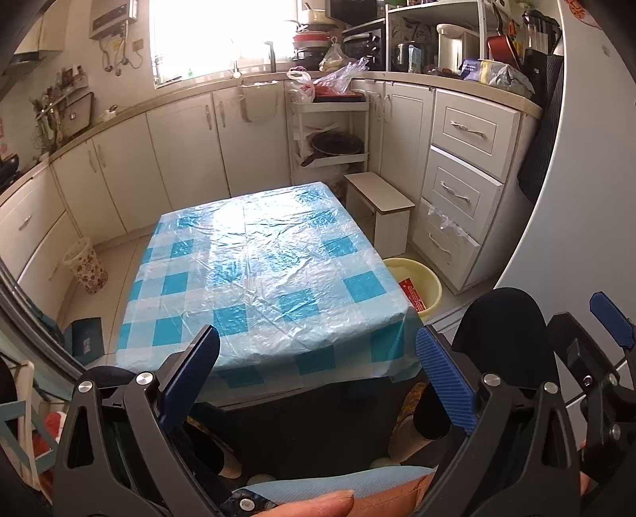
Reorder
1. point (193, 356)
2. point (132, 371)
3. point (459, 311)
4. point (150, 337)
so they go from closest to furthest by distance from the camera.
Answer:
point (193, 356)
point (132, 371)
point (150, 337)
point (459, 311)

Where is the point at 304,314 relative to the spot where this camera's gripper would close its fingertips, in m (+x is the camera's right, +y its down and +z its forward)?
(-0.017, 0.048, 0.225)

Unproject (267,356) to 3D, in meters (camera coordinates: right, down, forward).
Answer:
(-0.065, 0.130, 0.303)

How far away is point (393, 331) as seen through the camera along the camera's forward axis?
33.3 centimetres

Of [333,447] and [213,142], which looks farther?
[213,142]

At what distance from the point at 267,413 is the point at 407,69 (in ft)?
4.923

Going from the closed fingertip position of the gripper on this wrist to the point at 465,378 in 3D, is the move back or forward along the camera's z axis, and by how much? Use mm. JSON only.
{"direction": "back", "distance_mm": 62}

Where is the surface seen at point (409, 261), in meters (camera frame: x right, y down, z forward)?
(0.275, 0.007, 0.689)

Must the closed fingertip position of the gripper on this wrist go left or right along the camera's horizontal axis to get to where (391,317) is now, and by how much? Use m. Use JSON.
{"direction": "right", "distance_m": 0.109}

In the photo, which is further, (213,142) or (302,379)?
(213,142)

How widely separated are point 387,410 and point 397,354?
16.10 inches

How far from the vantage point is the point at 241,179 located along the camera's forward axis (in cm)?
127.8

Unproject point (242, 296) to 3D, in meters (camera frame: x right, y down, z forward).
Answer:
(-0.123, 0.062, 0.388)

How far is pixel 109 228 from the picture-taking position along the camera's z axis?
1.113 meters

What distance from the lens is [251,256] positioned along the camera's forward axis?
0.465 meters

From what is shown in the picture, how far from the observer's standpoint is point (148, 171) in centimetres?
104.4

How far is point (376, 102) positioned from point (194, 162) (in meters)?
0.973

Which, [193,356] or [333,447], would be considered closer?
[193,356]

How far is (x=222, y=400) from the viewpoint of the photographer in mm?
306

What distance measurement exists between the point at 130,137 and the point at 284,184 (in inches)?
37.62

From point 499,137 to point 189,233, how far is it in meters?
0.850

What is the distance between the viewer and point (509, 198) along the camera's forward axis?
55.1 centimetres

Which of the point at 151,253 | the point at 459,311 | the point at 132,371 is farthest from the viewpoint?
the point at 459,311

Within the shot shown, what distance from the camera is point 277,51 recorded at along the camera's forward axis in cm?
124.3

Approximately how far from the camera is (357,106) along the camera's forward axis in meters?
0.982

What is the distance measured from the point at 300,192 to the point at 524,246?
582 mm

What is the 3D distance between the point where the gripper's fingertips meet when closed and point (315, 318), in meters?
0.224
